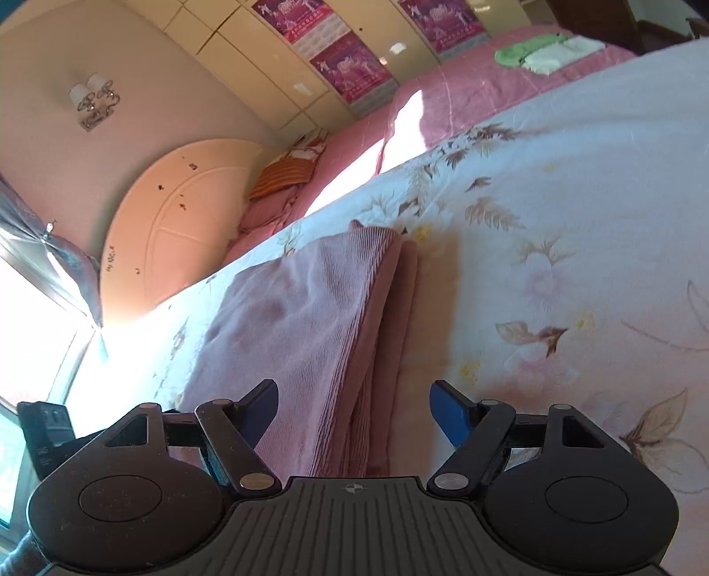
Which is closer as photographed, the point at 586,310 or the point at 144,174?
the point at 586,310

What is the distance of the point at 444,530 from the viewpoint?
46 millimetres

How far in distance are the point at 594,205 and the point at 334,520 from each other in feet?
0.67

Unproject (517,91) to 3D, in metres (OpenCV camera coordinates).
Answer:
(0.474, -0.629, 0.729)

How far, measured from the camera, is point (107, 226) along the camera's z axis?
116.1cm

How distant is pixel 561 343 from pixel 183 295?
27.56 inches

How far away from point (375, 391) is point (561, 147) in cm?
21.9

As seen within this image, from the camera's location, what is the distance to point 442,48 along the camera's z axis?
63.41 inches

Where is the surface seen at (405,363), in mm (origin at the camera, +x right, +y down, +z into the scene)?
(30, 34, 194)

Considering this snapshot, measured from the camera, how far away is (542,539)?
3.8 centimetres

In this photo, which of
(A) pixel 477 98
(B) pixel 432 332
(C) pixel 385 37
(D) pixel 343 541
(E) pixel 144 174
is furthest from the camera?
(C) pixel 385 37

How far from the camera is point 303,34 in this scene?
1635 mm

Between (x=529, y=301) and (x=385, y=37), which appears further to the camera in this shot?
(x=385, y=37)

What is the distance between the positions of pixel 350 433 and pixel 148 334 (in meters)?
0.75

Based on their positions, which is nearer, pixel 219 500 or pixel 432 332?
pixel 219 500

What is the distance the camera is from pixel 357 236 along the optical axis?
23.0 cm

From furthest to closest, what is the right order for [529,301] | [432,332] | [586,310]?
1. [432,332]
2. [529,301]
3. [586,310]

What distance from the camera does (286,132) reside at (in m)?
2.27

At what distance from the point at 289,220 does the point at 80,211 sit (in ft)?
3.30

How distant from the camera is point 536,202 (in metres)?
0.18

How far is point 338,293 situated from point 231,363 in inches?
4.87

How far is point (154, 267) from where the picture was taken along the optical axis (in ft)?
4.14

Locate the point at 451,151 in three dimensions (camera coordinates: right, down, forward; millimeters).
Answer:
(93, -149, 285)
